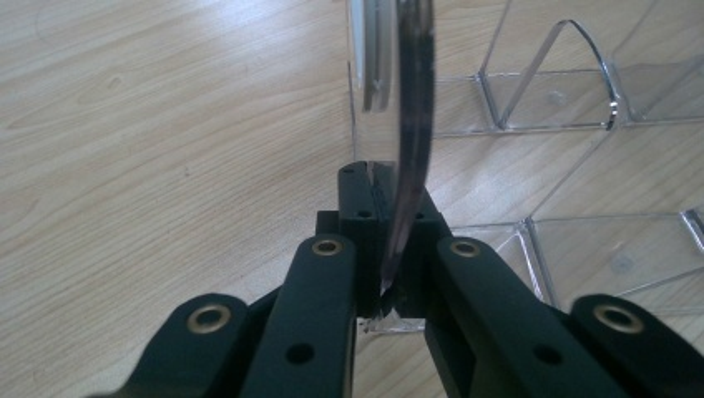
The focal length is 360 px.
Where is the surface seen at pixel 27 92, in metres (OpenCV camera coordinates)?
(-0.202, -0.067, 0.222)

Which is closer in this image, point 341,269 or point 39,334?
point 341,269

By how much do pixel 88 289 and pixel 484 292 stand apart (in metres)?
0.18

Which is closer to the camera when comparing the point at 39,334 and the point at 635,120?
the point at 39,334

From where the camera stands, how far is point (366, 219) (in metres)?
0.09

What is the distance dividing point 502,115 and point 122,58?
24.3cm

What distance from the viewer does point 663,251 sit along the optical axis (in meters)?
0.17

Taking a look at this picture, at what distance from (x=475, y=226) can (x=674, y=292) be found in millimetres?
90

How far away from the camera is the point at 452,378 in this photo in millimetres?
71

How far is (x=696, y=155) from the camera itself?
0.633ft

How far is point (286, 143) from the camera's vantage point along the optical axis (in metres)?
0.20

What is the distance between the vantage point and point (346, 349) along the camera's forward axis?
0.175 ft

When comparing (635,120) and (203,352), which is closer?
(203,352)

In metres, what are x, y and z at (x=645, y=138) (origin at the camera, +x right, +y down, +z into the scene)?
(0.162, -0.034, 0.198)

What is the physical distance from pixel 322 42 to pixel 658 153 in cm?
20.6

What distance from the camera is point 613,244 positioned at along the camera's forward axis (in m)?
0.17

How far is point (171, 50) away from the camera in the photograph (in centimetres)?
23.7
